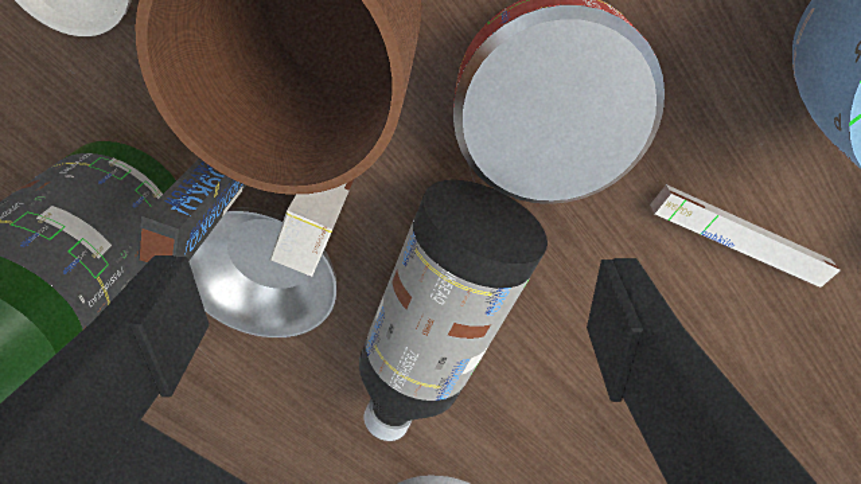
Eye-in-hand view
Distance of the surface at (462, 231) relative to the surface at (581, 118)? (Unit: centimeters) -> 7
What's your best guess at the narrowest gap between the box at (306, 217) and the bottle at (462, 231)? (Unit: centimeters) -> 3
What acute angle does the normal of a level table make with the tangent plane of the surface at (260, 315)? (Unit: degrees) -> 38
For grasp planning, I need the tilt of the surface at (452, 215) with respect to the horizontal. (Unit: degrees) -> 90
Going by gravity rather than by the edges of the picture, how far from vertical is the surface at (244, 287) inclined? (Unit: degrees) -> 53
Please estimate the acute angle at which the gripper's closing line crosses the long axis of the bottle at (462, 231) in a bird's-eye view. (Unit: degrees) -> 70
